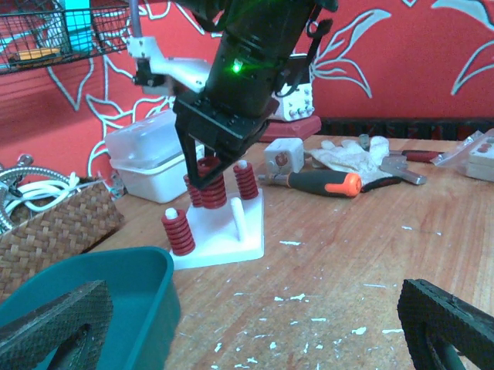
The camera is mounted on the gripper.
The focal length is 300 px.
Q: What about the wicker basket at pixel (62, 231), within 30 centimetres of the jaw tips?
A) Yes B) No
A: B) No
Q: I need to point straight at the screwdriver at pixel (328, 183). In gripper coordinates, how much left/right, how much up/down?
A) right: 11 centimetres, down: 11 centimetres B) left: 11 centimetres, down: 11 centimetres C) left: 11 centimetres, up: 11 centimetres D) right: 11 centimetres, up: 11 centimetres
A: A) right: 11 centimetres, down: 11 centimetres
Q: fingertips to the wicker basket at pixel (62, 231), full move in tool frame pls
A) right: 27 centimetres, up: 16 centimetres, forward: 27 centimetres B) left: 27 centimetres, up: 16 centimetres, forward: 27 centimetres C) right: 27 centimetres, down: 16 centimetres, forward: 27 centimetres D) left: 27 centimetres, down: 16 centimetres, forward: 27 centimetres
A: D) left: 27 centimetres, down: 16 centimetres, forward: 27 centimetres
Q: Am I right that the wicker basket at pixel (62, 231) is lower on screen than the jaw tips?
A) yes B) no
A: B) no
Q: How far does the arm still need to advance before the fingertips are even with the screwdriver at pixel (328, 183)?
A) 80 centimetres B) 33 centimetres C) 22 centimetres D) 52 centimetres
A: B) 33 centimetres
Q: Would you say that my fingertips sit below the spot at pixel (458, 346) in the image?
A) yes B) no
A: B) no
